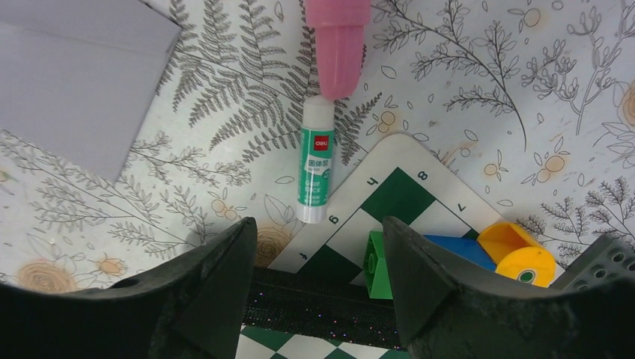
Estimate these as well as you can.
Compute the distance along the gripper's forward axis from the finger tips to the pink tube located at [338, 18].
A: 15.3 cm B: 7.2 cm
B
How far does the glue stick located at [318, 116] lie from the point of view of this shot?
A: 12.2 cm B: 5.6 cm C: 8.3 cm D: 17.9 cm
D
From the jaws, how far left or right is the pink tube located at [338, 18]? I need it in centimetres.
0.9 cm right
